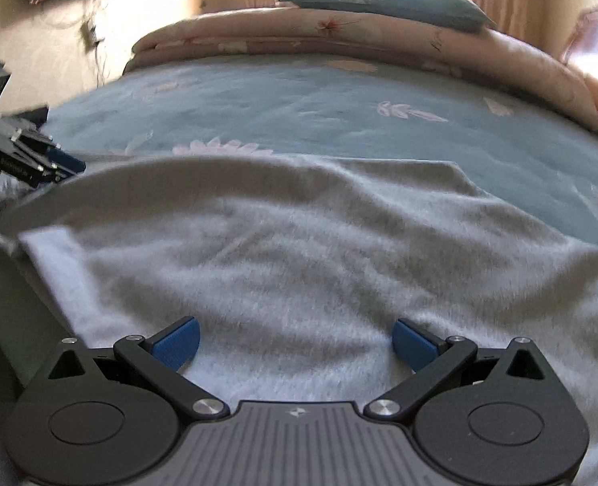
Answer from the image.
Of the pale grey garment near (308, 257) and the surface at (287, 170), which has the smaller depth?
I'd say the pale grey garment near (308, 257).
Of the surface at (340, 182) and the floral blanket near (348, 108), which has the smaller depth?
I'd say the surface at (340, 182).
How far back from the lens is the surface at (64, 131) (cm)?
About 48 cm.
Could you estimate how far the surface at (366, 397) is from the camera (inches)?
The surface at (366, 397) sits about 5 in away.
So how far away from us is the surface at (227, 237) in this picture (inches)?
8 in.
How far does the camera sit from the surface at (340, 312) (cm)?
Close to 15 cm.
